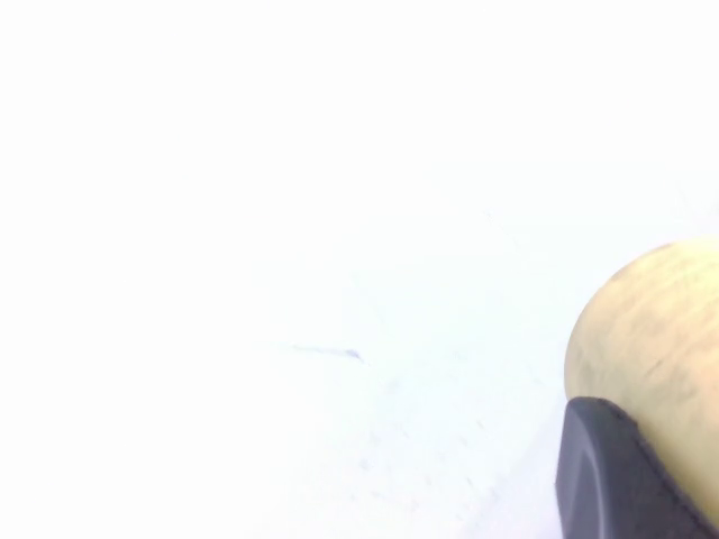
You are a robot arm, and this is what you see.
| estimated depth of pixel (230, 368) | 0.571 meters |
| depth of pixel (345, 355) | 0.592 meters |
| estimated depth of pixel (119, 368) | 0.551 meters |
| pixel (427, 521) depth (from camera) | 0.596 meters |
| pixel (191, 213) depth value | 0.580 meters |
